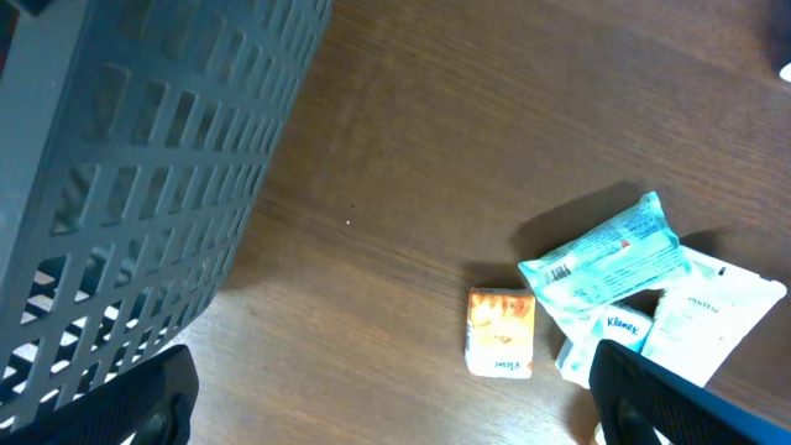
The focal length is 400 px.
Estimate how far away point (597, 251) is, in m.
0.32
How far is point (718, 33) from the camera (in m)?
0.33
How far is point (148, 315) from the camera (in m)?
0.25
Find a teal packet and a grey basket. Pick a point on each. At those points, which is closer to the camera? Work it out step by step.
Teal packet: at (616, 263), depth ~ 31.9 cm
Grey basket: at (150, 85), depth ~ 16.7 cm
Comparison: 16.7 < 31.9
Closer: grey basket
